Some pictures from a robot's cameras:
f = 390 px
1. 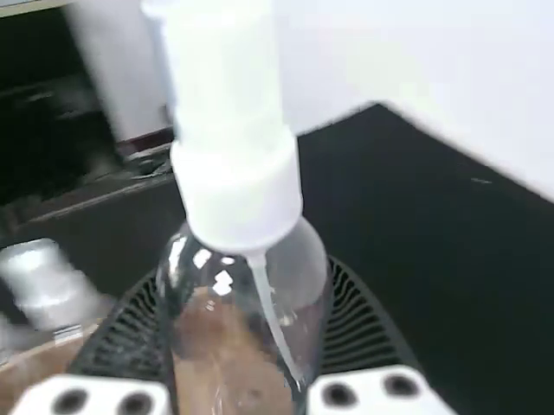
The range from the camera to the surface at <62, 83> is 1.240 meters.
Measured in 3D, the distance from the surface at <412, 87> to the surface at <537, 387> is 0.355 meters.
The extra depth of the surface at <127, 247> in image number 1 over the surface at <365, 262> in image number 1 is 0.053 meters.
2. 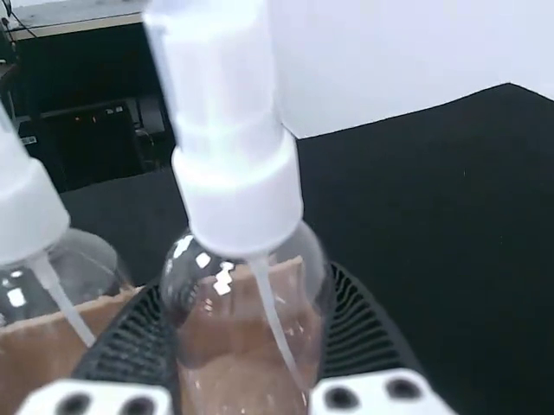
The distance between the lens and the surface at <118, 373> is 0.082 meters.
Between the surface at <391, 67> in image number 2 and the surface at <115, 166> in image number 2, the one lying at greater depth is the surface at <115, 166> in image number 2.
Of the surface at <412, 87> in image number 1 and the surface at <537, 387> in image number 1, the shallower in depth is the surface at <537, 387> in image number 1.
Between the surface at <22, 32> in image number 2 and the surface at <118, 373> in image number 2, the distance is 1.247 meters.
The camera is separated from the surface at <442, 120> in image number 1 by 0.479 meters.
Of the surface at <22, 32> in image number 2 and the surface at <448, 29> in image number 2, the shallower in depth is the surface at <448, 29> in image number 2.
